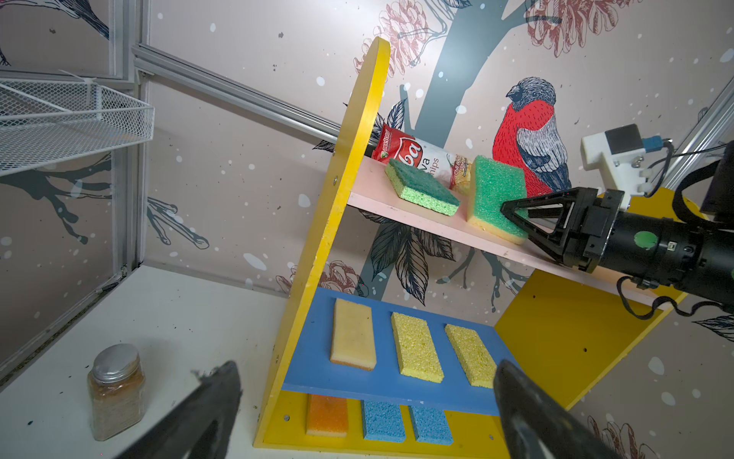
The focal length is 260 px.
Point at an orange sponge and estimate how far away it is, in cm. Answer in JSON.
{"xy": [327, 419], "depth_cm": 43.4}
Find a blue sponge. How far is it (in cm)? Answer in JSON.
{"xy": [383, 427], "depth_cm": 46.0}
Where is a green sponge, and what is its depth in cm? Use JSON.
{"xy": [419, 188], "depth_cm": 28.5}
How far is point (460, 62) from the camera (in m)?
0.546
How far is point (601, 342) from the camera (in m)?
0.431
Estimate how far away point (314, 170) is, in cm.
60.1
